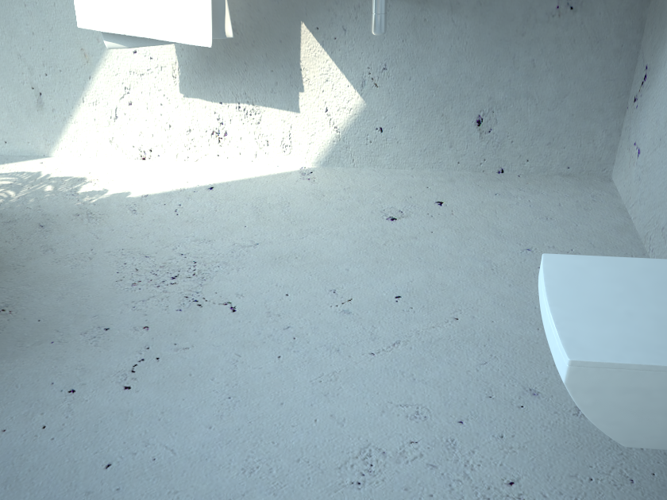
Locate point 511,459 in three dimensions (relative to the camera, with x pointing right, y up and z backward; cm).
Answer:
(35, -41, -136)

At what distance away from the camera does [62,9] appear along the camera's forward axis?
7.44 ft

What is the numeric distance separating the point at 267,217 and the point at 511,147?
851 mm

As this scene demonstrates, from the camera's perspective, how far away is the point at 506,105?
2.27 meters

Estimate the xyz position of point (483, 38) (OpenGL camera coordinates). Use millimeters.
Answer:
(460, 650, -2163)

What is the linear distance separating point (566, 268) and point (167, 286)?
1.07m

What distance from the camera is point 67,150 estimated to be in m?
2.54

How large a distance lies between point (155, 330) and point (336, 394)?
494 mm

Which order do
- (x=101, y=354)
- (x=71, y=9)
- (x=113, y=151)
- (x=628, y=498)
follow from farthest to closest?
(x=113, y=151)
(x=71, y=9)
(x=101, y=354)
(x=628, y=498)

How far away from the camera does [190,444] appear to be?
1.40 m

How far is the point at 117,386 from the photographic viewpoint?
1548mm

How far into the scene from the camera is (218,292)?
1840 millimetres

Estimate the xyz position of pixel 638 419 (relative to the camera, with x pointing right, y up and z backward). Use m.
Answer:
(0.46, -0.26, -1.06)

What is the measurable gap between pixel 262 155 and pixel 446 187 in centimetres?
65

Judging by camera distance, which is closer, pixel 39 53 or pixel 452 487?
pixel 452 487

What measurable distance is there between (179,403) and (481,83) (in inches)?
54.6

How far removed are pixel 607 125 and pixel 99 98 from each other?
1.69m

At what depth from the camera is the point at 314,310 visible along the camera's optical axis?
5.80 ft

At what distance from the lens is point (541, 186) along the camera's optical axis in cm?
231

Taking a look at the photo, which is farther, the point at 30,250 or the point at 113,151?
the point at 113,151

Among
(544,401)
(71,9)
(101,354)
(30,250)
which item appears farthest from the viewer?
(71,9)

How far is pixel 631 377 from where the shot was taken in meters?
1.01

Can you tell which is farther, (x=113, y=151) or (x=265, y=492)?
(x=113, y=151)
